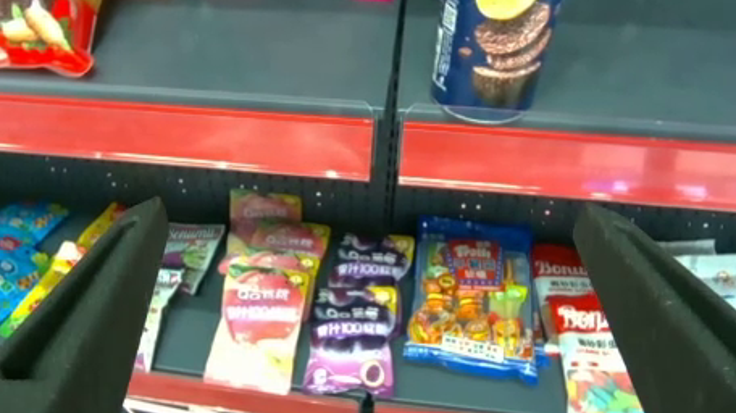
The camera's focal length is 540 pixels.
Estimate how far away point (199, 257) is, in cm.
75.7
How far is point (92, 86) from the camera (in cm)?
36.8
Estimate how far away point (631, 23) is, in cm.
42.1
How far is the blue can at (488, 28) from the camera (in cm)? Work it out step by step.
Physical size: about 6.2 cm
Opposite edges: (440, 23), (551, 36)
Size in pixels = sqrt((551 - 440)^2 + (36 - 23)^2) = 112 px
Distance = focal length * physical size / size in pixels = 540 * 6.2 / 112 = 29.9 cm
